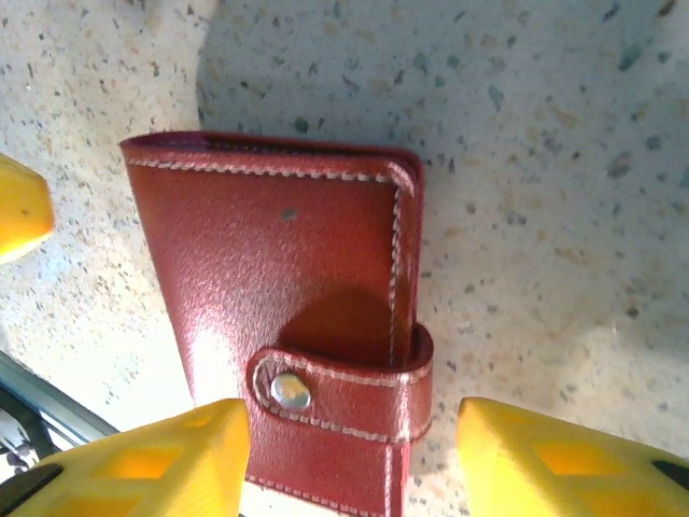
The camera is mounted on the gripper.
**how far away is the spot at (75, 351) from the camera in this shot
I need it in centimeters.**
21.6 centimeters

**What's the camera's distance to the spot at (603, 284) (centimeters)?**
7.8 centimeters

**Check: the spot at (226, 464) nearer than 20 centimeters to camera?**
yes

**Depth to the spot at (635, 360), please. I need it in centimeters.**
8.1 centimeters

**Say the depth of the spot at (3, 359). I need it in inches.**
11.1 inches

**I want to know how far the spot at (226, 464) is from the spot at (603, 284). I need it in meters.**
0.078 meters

